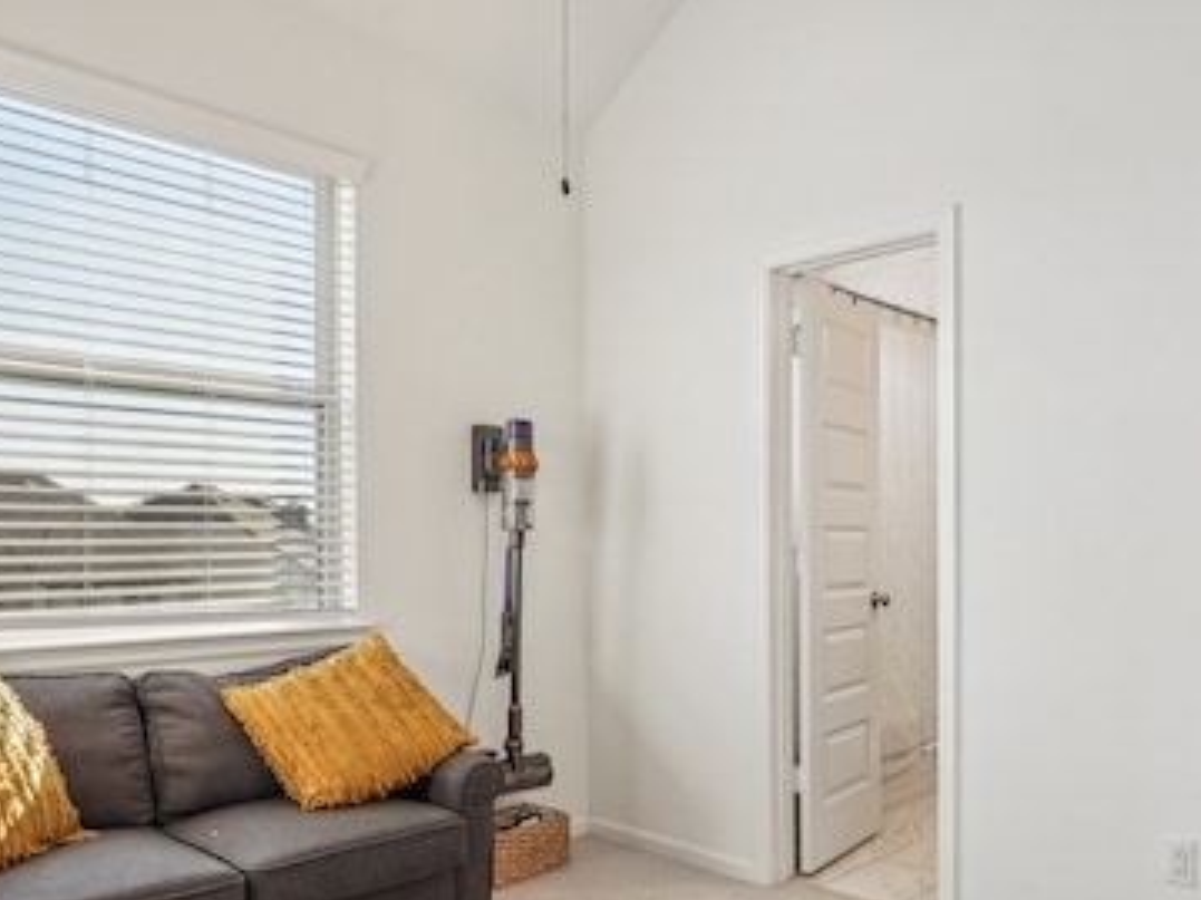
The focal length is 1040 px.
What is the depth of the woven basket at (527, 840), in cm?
367.0
